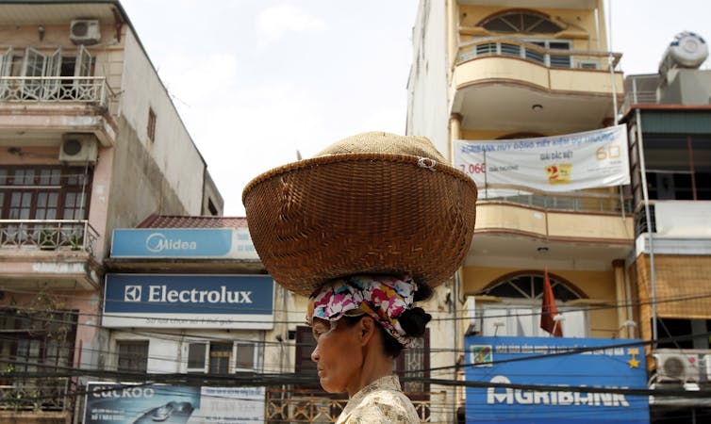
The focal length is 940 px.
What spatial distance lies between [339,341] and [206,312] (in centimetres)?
1554

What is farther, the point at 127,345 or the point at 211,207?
the point at 211,207

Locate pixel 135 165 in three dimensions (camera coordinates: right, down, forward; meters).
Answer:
(-5.04, -1.07, 21.55)

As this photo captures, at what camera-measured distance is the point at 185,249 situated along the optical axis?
1914cm

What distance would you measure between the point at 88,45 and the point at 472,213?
18.4 metres

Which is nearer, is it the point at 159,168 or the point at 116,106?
the point at 116,106

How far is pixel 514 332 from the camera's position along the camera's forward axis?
1845cm

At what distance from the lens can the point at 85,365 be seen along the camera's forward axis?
1789cm

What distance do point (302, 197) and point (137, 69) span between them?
19222 millimetres

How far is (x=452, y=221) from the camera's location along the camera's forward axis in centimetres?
352

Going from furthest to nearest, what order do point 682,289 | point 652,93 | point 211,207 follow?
point 211,207 → point 652,93 → point 682,289

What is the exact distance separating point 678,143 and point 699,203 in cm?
145

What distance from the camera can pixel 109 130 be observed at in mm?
19609

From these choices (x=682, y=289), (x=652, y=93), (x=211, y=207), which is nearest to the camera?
(x=682, y=289)

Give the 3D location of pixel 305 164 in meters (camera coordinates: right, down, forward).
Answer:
(-0.18, -0.17, 3.40)

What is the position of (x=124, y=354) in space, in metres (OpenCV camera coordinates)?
(-4.59, 2.83, 18.66)

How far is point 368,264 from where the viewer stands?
3480mm

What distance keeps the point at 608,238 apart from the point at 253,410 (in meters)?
7.56

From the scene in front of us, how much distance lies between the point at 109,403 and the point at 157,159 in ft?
25.3

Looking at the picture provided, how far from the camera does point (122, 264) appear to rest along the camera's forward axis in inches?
749

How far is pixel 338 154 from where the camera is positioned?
11.1 feet

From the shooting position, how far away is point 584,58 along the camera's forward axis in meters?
19.7
